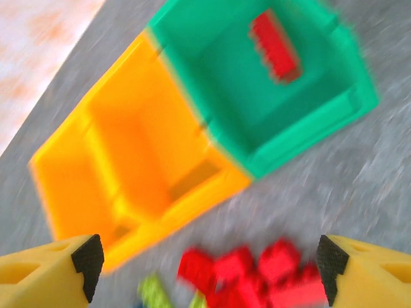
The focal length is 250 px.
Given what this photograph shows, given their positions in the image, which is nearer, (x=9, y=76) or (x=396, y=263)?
(x=396, y=263)

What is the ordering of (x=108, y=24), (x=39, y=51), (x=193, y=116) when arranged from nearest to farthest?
(x=193, y=116)
(x=108, y=24)
(x=39, y=51)

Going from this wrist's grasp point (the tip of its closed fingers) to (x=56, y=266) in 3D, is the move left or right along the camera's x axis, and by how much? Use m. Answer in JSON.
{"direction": "left", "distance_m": 0.041}

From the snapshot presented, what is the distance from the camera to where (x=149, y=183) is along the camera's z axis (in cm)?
29.2

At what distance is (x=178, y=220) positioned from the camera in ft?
0.893

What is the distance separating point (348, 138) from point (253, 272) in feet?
0.519

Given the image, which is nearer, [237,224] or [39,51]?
[237,224]

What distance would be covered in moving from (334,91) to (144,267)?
314 mm

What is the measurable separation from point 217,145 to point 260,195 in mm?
92

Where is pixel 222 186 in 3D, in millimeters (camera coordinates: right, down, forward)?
(14, 33, 243)

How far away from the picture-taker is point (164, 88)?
326mm

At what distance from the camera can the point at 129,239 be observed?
29.0 cm

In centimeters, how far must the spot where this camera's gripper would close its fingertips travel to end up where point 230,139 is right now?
12.8

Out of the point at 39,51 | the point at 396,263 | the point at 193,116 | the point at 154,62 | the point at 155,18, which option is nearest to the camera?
the point at 396,263

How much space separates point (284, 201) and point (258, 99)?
10.9 centimetres

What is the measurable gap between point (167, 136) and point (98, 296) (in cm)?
27.4

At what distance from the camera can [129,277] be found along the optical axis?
1.154ft

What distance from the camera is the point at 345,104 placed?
194 millimetres

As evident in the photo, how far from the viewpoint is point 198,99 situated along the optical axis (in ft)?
0.702

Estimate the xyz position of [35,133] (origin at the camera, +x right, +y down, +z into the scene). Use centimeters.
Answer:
(-33.2, -3.6, 47.8)

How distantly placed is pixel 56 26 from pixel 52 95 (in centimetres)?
11.9

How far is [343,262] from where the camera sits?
0.253ft

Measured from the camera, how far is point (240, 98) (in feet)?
0.907

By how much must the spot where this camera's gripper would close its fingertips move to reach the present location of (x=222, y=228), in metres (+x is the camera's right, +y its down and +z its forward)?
(0.016, 0.053, 0.193)

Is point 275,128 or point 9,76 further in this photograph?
point 9,76

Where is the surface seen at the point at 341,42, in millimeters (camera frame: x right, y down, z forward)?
(88, -73, 165)

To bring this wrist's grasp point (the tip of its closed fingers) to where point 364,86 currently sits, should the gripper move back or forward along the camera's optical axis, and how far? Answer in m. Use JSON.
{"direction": "forward", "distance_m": 0.089}
